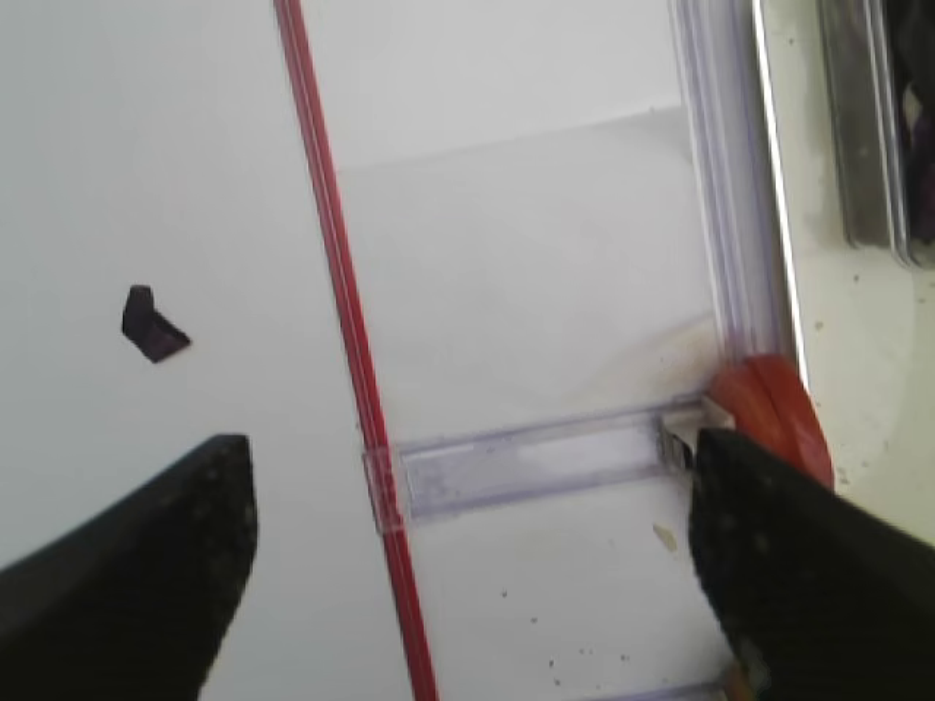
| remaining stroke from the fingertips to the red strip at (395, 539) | 16.8 cm. |
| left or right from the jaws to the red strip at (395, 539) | Left. |
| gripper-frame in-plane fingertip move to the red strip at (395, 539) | Left 3.3 cm and down 14.6 cm. |
